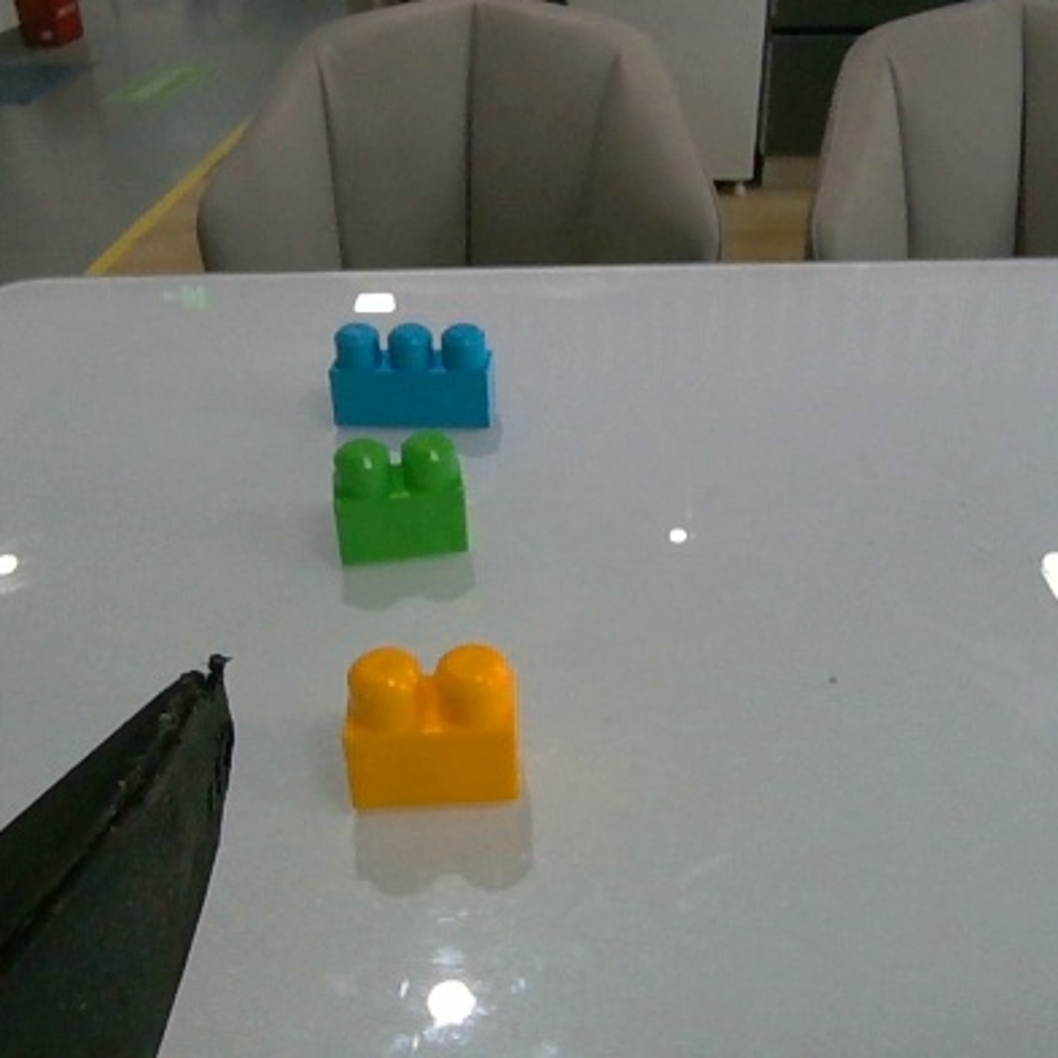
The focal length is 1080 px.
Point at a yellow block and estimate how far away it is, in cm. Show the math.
Location: (434, 728)
Edge pixels: (347, 730), (519, 723)
Size in pixels = √((519 - 347)² + (730 - 723)²) = 172 px
Physical size ≈ 6.1 cm
Depth = focal length × physical size / size in pixels = 1080 × 6.1 / 172 = 38.3 cm
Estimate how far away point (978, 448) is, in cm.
62.8
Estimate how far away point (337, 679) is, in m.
0.465
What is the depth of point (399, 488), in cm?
52.3
